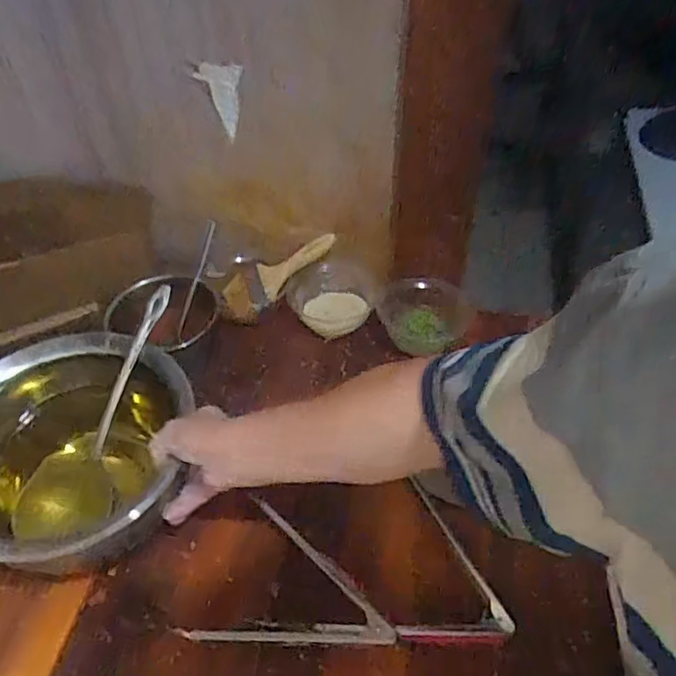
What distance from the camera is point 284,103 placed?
751 millimetres

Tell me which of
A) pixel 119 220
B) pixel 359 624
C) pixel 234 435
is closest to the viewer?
pixel 234 435

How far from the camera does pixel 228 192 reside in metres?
0.878

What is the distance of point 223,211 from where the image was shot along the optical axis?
906 millimetres

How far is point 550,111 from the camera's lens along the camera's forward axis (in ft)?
2.188

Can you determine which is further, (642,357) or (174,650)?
(174,650)

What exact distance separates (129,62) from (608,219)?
65.6 centimetres

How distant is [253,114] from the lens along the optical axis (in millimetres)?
793

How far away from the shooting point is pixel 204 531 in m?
0.650

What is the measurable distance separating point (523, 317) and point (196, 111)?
534 mm

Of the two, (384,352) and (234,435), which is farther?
(384,352)

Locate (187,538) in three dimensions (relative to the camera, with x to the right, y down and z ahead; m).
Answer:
(-0.169, 0.225, 0.646)

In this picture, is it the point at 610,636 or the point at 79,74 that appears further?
the point at 79,74

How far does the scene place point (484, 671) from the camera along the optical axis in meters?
0.546

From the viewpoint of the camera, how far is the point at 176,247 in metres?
0.960

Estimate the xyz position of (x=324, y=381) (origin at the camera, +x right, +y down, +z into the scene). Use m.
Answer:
(-0.020, 0.065, 0.854)

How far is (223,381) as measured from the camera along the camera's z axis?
835 millimetres

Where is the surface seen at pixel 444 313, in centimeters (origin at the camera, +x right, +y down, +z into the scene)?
(15.4, -3.5, 83.4)

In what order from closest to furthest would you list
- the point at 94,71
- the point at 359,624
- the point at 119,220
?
the point at 359,624
the point at 94,71
the point at 119,220

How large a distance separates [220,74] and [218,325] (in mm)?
338

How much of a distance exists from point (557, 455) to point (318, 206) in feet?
2.242

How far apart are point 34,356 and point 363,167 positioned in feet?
1.725

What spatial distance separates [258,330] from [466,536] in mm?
410
